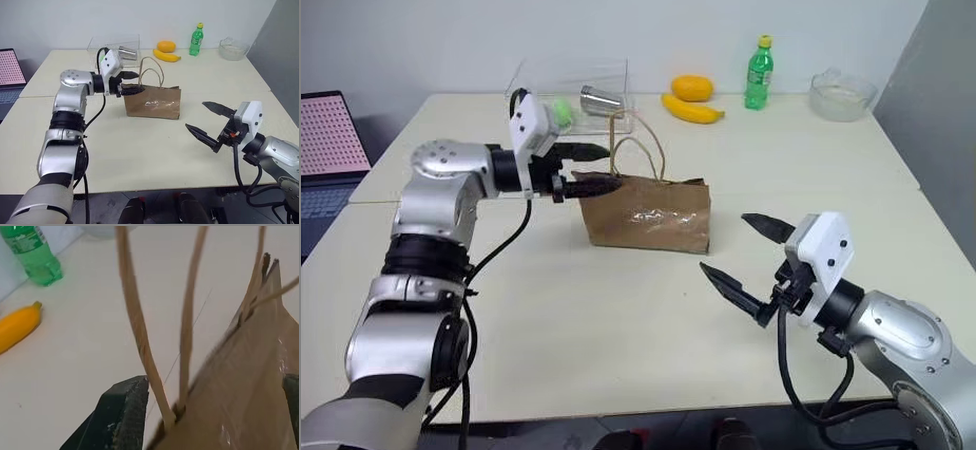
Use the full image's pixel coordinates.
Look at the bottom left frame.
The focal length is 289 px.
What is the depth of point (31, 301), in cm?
51.2
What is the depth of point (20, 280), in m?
0.565
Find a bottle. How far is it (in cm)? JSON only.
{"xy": [27, 243], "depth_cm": 48.2}
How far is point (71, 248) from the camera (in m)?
0.644
